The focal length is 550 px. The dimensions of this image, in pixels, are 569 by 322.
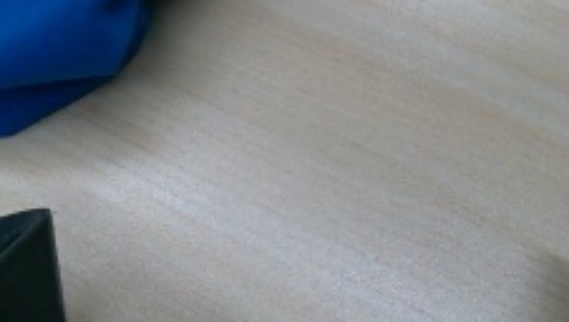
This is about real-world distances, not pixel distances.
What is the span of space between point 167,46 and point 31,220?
58mm

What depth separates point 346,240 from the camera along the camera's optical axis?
0.103 meters

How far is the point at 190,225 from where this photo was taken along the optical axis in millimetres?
104

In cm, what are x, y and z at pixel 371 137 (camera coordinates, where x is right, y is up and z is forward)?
(1.8, 0.5, 11.3)

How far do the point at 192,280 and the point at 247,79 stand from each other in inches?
1.76

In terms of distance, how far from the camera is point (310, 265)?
101 mm

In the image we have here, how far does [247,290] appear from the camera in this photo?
3.87 inches

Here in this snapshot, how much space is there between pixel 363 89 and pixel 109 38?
0.172 ft

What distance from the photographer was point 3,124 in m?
0.107

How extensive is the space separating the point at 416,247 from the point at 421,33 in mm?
50

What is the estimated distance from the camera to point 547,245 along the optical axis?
0.340 ft

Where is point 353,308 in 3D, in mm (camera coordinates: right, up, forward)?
(12, -27, 97)

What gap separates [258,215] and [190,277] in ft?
0.057

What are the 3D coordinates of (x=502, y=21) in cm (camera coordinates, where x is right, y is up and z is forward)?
(4.9, 3.2, 12.7)

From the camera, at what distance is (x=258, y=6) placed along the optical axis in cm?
12.7

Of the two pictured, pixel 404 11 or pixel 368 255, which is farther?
pixel 404 11

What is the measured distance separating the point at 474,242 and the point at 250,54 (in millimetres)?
61

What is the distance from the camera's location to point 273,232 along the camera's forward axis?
4.07 inches

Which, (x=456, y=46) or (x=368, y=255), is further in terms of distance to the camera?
(x=456, y=46)

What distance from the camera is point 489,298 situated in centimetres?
9.9
